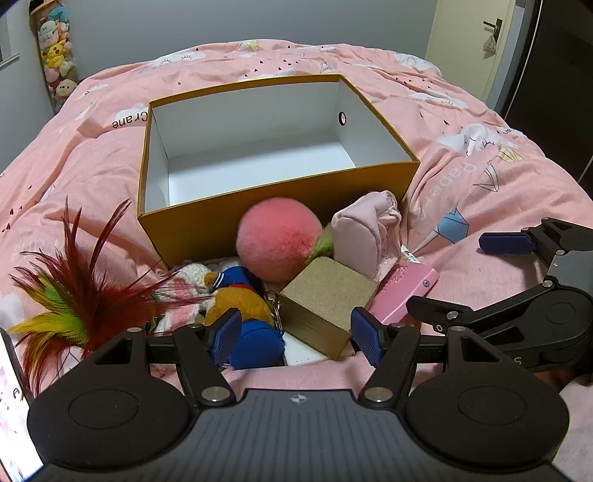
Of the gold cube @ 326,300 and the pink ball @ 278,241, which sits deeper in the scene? The pink ball
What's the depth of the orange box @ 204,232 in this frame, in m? 0.249 metres
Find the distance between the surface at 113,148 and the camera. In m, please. 0.356 metres
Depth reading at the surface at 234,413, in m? 0.053 metres
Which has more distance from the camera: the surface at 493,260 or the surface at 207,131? The surface at 207,131
